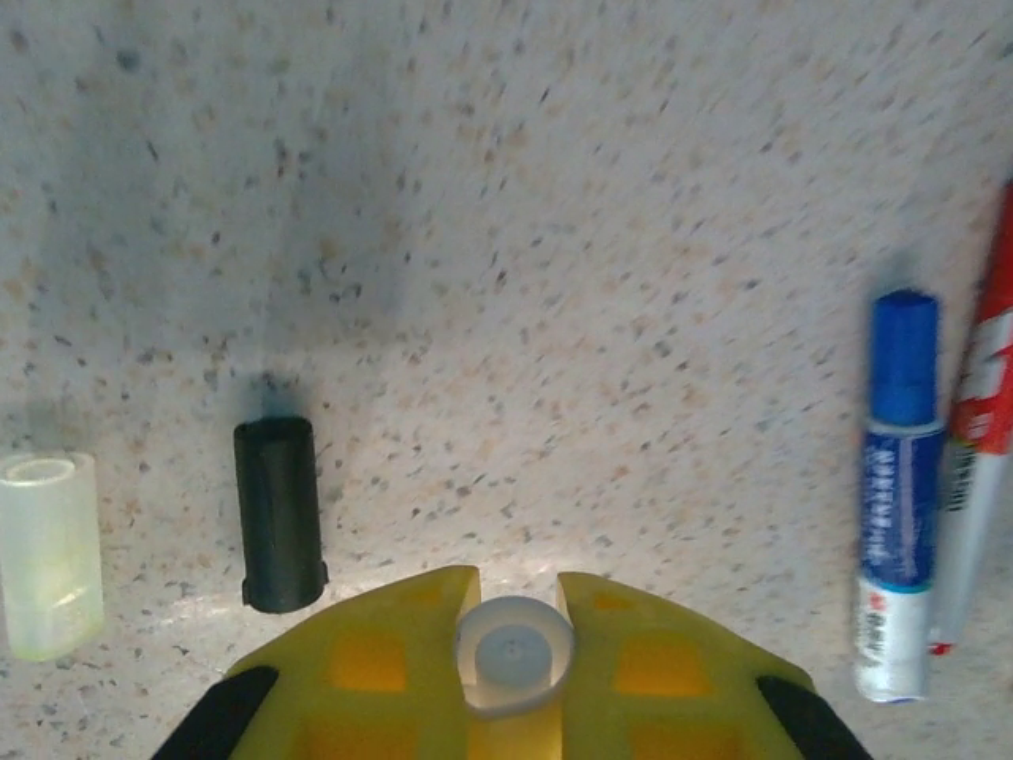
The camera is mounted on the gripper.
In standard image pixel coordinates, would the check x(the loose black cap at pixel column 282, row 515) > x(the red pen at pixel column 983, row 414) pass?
no

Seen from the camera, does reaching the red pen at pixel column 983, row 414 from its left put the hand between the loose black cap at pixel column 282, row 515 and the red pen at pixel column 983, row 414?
yes

